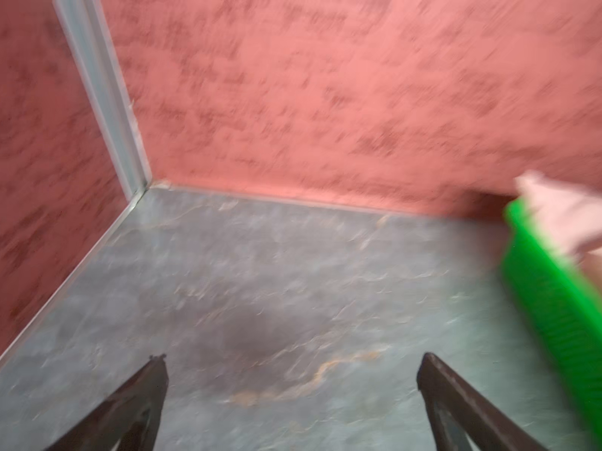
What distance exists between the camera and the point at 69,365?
243 mm

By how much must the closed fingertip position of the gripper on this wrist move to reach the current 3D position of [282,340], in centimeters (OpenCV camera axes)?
(-1.8, 7.1, 19.3)

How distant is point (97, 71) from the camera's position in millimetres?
357

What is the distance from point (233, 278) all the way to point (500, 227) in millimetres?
493

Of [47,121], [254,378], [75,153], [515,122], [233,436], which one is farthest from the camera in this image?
[515,122]

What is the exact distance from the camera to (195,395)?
239 mm

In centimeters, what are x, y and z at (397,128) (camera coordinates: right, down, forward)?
(15.5, -14.8, 41.7)

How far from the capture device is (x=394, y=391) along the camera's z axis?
265 mm

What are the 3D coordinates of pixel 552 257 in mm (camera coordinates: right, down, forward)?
(286, 34, 299)

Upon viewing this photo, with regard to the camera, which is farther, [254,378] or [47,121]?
[47,121]

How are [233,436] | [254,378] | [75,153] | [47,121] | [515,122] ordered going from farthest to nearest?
[515,122] > [75,153] > [47,121] > [254,378] > [233,436]

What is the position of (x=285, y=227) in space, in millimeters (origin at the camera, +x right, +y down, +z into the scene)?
(-26, 4, 422)

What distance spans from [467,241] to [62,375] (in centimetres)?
56.9

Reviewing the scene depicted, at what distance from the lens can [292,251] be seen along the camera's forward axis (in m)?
0.386

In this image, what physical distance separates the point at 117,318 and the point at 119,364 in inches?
2.07

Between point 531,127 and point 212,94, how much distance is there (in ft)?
1.648

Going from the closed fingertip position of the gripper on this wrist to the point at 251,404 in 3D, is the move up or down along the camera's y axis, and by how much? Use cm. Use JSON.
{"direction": "down", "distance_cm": 10.8}

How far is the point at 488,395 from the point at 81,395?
403mm

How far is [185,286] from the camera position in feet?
1.050

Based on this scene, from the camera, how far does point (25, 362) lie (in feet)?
0.786

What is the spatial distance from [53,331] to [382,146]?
0.496 metres

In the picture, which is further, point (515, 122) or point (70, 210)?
point (515, 122)

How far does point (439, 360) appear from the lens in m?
0.089

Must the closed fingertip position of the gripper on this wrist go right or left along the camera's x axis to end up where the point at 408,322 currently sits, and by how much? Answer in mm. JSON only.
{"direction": "right", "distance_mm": 138}

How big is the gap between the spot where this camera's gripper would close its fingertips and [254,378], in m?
0.193

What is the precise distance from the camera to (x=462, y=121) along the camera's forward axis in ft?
1.333

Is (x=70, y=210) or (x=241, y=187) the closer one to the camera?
(x=70, y=210)
